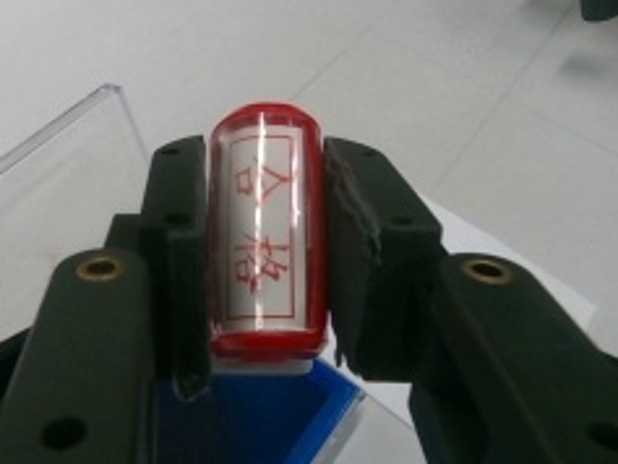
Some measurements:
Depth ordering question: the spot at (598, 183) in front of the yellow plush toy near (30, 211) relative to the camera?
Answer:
Yellow plush toy not found.
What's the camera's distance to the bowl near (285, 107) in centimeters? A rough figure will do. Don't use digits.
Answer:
No bowl in this image.
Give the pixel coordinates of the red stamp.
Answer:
(264, 241)
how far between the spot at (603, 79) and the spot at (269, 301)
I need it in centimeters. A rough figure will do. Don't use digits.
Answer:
Thirty-five centimetres.
